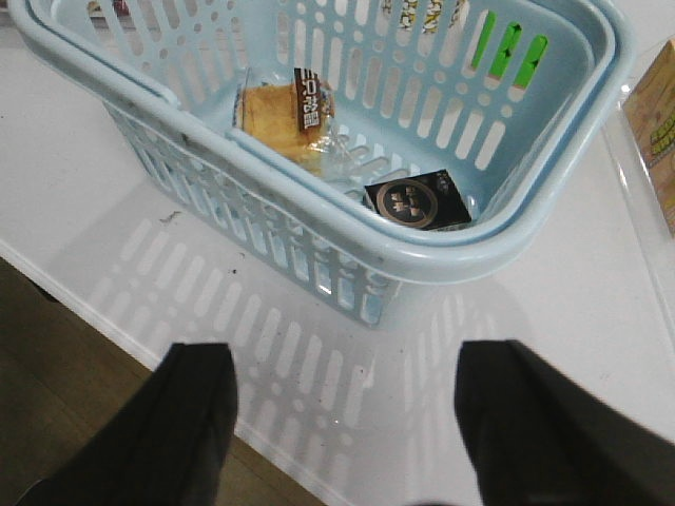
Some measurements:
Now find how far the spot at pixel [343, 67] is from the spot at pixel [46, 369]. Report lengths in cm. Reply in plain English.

Straight-line distance, the spot at pixel [46, 369] to the spot at pixel [343, 67]: 101.7 centimeters.

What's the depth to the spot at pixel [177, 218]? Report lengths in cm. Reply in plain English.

From where the picture was taken, the spot at pixel [177, 218] is about 43.2 centimeters away.

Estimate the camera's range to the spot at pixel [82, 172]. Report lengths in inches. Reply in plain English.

The camera sees the spot at pixel [82, 172] at a depth of 17.8 inches.

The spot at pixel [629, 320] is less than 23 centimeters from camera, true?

no

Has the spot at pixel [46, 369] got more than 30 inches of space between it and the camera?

yes

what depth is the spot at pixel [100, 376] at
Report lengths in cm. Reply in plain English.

Measured from the camera, the spot at pixel [100, 376] is 112.3 centimeters away.

